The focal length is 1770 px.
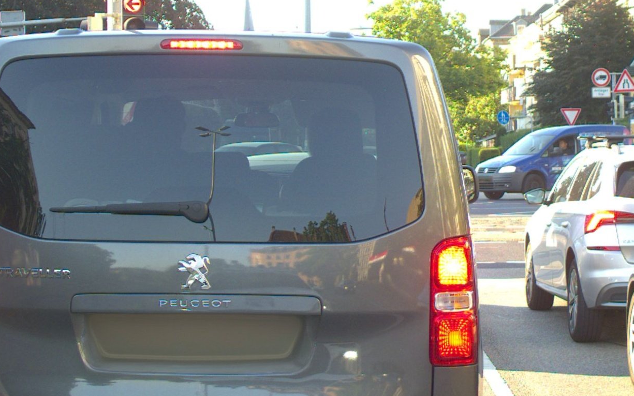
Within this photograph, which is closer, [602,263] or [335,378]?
[335,378]

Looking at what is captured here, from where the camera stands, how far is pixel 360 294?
5.48 metres

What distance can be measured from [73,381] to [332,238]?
36.2 inches

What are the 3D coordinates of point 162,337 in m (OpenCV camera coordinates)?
(-0.48, 0.43, 5.51)

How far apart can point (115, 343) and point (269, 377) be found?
498 millimetres

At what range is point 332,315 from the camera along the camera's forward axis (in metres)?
5.49

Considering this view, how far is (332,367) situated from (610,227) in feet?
26.8

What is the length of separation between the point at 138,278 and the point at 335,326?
2.06ft

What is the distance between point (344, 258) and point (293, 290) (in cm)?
19

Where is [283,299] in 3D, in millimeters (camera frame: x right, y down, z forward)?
(-102, 311, 5482)

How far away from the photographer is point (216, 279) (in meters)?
5.49

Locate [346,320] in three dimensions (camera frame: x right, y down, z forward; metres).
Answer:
(0.09, 0.37, 5.44)

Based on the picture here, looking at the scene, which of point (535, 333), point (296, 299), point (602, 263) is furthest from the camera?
point (535, 333)

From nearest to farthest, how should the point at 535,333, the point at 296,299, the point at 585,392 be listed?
the point at 296,299
the point at 585,392
the point at 535,333

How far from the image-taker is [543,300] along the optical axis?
16.6m

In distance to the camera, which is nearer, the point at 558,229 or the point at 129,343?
the point at 129,343

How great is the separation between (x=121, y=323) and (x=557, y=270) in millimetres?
10495

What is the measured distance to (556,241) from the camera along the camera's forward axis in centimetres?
1566

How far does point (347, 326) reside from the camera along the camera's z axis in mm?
5435

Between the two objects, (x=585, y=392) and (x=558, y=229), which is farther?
(x=558, y=229)

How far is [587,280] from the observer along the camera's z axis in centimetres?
1335

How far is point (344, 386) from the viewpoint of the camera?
5519mm

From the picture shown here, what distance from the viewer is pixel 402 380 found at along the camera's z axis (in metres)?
5.55
